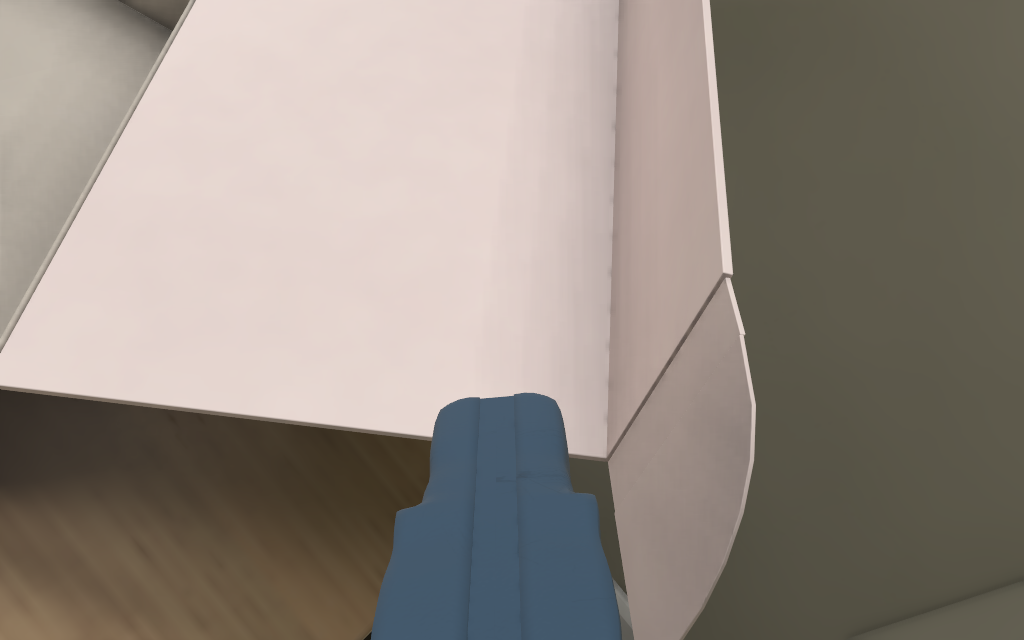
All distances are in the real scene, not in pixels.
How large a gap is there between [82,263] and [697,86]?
162 millimetres

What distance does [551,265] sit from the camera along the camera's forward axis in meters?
0.258

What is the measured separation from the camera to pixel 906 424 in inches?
31.89

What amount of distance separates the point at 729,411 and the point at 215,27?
9.23 inches

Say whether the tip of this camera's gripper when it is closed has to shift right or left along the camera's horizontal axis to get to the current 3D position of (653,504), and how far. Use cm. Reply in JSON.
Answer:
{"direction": "right", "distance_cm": 3.1}

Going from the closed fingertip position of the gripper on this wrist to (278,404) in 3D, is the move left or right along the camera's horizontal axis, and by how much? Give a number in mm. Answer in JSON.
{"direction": "left", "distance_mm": 53}

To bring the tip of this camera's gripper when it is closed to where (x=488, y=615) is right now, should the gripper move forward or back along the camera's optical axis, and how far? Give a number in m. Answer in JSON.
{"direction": "back", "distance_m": 0.062}

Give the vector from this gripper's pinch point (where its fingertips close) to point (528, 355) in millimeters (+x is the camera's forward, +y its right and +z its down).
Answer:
(71, 6, -12)

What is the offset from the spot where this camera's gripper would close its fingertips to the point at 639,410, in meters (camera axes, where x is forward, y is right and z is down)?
(0.038, 0.030, -0.001)

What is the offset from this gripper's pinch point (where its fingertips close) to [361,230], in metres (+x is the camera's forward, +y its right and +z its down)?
(0.094, -0.040, -0.046)

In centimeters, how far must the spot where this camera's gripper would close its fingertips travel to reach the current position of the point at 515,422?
1.7

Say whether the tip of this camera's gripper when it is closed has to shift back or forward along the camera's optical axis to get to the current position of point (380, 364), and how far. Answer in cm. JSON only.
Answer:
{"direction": "forward", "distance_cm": 6.5}

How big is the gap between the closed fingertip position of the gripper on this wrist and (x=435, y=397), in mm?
63

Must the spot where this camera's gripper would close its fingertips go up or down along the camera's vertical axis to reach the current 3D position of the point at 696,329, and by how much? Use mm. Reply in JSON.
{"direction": "up", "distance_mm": 19}

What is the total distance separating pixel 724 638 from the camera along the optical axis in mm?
1025

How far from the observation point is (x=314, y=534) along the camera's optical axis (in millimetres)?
329

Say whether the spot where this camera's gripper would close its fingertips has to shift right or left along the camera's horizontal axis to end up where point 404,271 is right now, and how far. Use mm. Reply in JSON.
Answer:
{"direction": "left", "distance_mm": 27}

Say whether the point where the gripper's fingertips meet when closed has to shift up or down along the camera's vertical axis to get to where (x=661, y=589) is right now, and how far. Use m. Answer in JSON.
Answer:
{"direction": "down", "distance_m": 0.032}

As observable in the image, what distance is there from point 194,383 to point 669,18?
0.158 m

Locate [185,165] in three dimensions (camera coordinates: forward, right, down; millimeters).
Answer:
(272, -94, -45)
